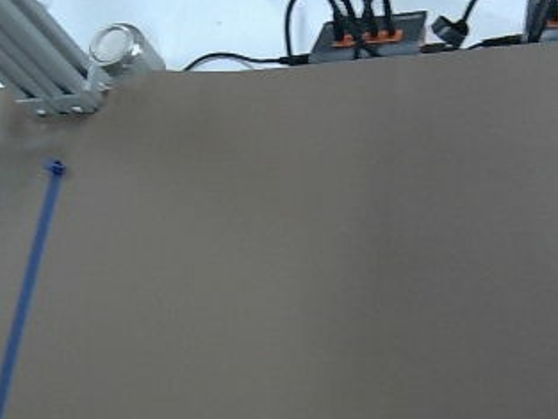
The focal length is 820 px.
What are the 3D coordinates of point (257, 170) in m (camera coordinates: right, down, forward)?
(-0.015, -0.027, 0.578)

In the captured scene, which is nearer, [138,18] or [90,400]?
[90,400]

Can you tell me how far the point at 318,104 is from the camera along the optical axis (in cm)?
58.5

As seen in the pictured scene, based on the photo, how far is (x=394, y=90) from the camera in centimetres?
56.8

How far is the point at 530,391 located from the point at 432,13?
369mm

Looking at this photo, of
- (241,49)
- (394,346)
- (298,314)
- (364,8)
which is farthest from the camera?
(241,49)

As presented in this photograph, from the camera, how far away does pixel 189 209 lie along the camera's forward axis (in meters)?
0.583

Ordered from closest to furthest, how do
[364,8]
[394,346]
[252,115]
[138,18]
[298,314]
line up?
[394,346]
[298,314]
[252,115]
[364,8]
[138,18]

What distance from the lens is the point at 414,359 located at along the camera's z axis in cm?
47.8

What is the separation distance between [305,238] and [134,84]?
207 mm

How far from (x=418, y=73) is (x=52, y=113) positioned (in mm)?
287

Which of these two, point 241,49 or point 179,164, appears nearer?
point 179,164

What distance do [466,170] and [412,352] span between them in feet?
0.405

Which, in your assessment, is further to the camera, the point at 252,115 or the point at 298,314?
the point at 252,115

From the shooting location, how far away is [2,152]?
2.208 feet

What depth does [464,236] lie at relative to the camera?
0.502 meters

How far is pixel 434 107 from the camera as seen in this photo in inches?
21.67

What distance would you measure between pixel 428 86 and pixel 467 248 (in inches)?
4.88

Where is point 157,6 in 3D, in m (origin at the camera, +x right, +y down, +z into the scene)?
(-0.119, -0.200, 0.840)

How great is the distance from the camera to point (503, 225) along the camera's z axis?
1.627 feet

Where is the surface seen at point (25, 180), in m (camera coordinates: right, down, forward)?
(-0.196, -0.021, 0.650)

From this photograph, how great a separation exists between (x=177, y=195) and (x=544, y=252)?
25.8 cm

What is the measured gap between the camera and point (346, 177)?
0.550 meters
